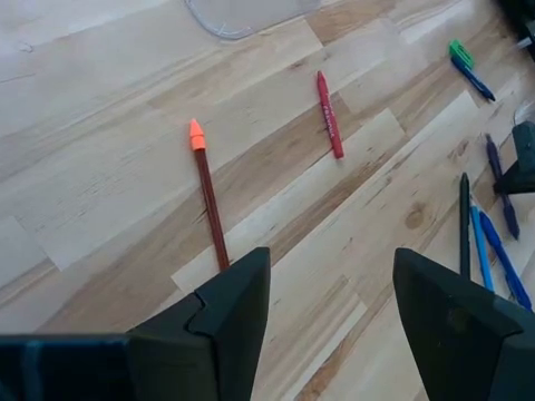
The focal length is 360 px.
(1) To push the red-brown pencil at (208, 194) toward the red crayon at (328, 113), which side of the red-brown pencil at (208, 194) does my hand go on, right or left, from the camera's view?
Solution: Left
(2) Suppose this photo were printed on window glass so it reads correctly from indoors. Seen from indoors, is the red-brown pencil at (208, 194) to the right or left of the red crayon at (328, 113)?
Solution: Left
